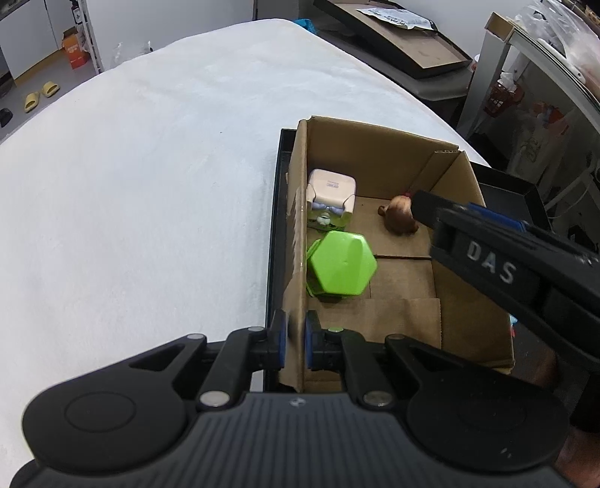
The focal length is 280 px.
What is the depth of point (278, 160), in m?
0.290
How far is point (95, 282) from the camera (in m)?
0.224
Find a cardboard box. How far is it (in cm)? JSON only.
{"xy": [413, 297], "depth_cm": 25.0}
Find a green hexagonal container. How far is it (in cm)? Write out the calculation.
Position in the image: (342, 265)
Edge pixels: (341, 231), (341, 296)
Size in pixels = 296 - 231 = 65 px
Physical size ≈ 4.8 cm
Depth = focal length * physical size / size in pixels = 280 * 4.8 / 65 = 20.7 cm
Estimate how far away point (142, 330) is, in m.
0.214
